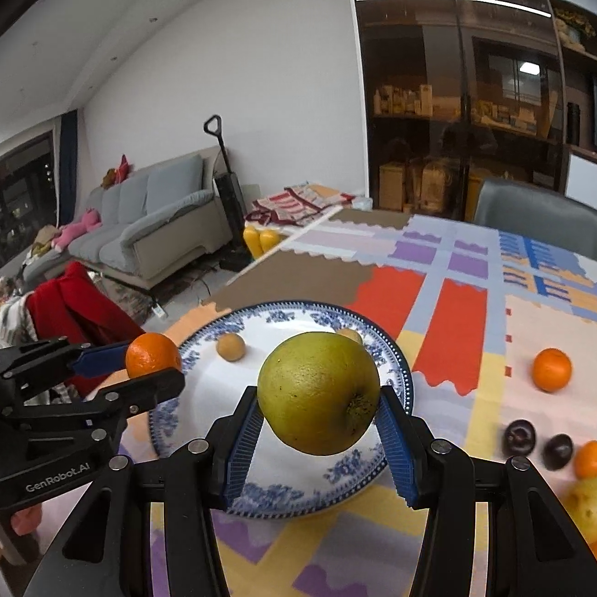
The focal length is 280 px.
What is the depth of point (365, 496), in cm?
15.2
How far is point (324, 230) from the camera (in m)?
0.503
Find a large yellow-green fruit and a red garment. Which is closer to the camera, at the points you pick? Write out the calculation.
Large yellow-green fruit: pixel (318, 382), depth ≈ 9.2 cm
Red garment: pixel (96, 320), depth ≈ 35.1 cm
Compare the depths: 9.2 < 35.1
Closer to the camera: large yellow-green fruit
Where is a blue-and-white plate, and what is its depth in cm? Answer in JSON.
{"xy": [287, 481], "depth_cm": 15.6}
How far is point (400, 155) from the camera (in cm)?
110.3
